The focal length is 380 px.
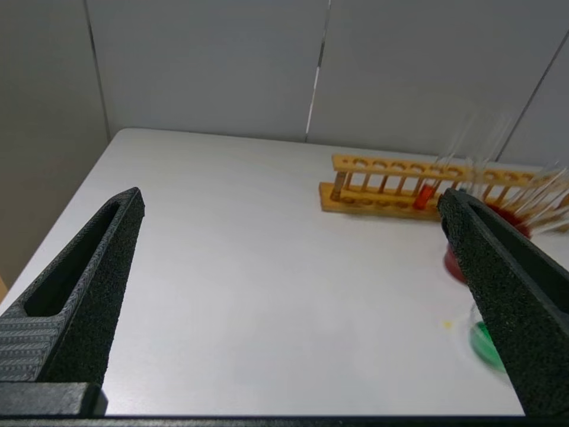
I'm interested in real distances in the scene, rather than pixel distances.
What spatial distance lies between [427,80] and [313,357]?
1.806ft

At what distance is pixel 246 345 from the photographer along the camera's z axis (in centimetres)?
42.4

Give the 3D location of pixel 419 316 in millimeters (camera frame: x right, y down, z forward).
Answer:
(166, 128, 486)

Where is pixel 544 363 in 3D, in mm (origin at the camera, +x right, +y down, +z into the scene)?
(53, 30, 80)

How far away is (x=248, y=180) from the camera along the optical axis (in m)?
0.653

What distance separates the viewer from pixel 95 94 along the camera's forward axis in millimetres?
714

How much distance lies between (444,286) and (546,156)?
48.8 cm

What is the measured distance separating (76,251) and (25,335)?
2.6 centimetres

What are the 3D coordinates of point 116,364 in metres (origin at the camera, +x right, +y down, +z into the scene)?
(-0.175, 0.157, 0.386)

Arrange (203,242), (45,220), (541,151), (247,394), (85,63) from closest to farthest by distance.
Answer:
1. (247,394)
2. (203,242)
3. (85,63)
4. (541,151)
5. (45,220)

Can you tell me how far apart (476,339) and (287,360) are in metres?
0.226

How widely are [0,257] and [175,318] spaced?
90.8cm

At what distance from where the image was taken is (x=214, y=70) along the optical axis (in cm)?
70.2

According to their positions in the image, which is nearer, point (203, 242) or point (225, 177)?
point (203, 242)

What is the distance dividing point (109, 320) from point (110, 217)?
2.8 centimetres

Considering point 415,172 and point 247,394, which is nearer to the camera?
point 247,394

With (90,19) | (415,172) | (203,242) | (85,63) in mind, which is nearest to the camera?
(203,242)

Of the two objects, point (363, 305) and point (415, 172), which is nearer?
point (363, 305)

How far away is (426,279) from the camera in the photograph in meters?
0.533

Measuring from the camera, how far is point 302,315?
46.3 cm

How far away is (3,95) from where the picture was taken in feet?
2.331

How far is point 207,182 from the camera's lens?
637 mm

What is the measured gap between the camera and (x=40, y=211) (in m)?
0.919
